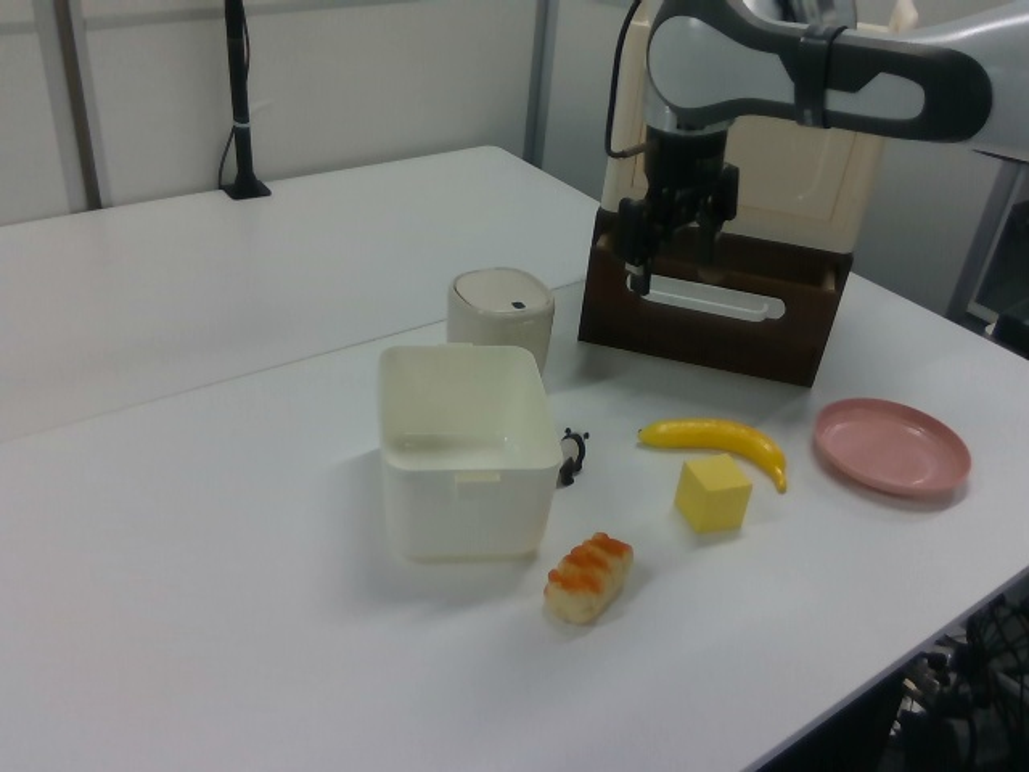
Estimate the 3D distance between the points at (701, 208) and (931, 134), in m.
0.33
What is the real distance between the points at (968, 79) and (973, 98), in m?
0.01
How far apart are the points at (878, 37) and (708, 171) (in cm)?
26.8
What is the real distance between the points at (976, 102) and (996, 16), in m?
0.06
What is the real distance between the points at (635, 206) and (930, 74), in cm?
33.1
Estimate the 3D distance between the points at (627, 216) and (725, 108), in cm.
20.9
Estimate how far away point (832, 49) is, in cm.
64.8
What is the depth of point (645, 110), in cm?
88.7
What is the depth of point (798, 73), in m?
0.67
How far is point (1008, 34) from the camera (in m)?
0.60
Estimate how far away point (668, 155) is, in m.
0.89
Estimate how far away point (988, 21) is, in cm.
61.7
